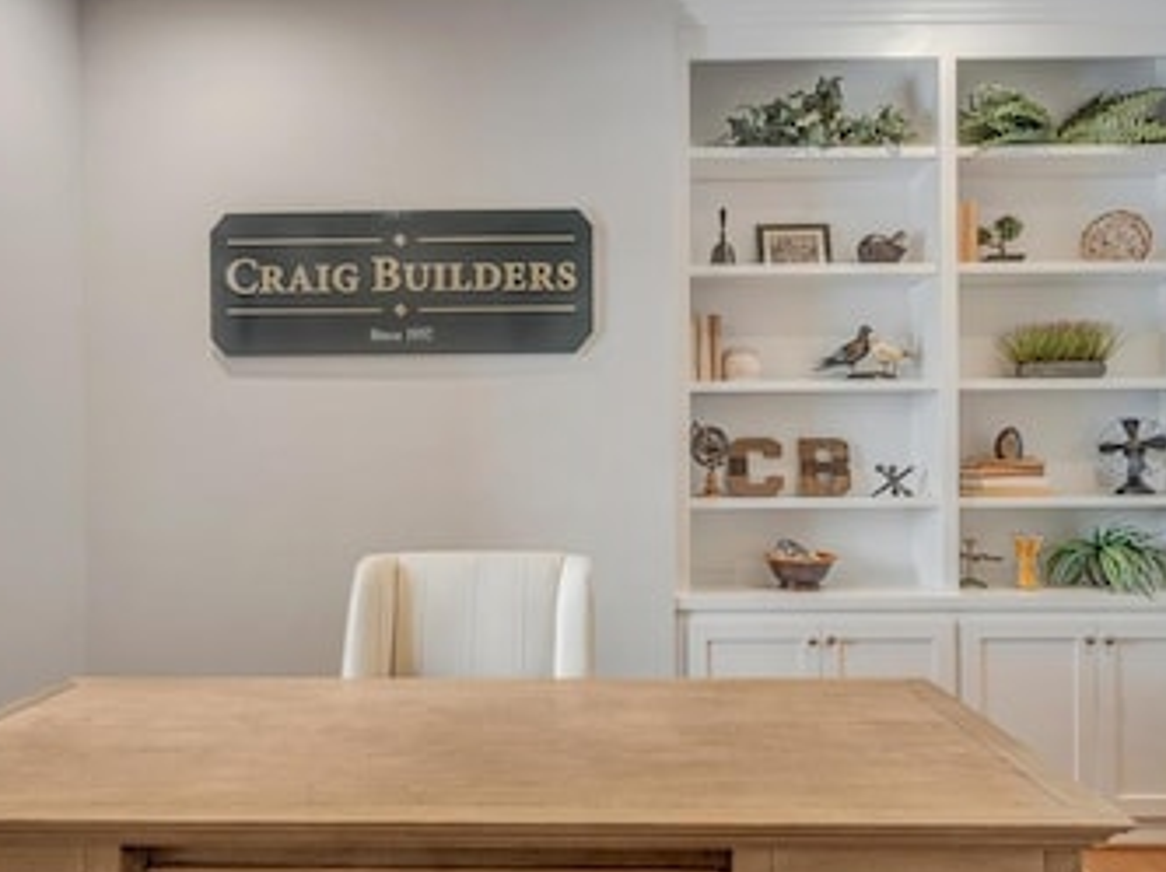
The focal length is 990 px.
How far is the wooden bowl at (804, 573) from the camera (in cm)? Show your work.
Edges: (764, 561), (836, 562)
True size ≈ 23.5 cm
Size in pixels = √((836 - 764)² + (562 - 561)²) = 72 px
Distance = focal length · true size / size in pixels = 990 · 23.5 / 72 = 323.1 cm
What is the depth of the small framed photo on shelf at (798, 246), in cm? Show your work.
Edges: (754, 243), (831, 242)
True size ≈ 26.9 cm
Size in pixels = √((831 - 754)² + (243 - 242)²) = 77 px
Distance = focal length · true size / size in pixels = 990 · 26.9 / 77 = 345.9 cm
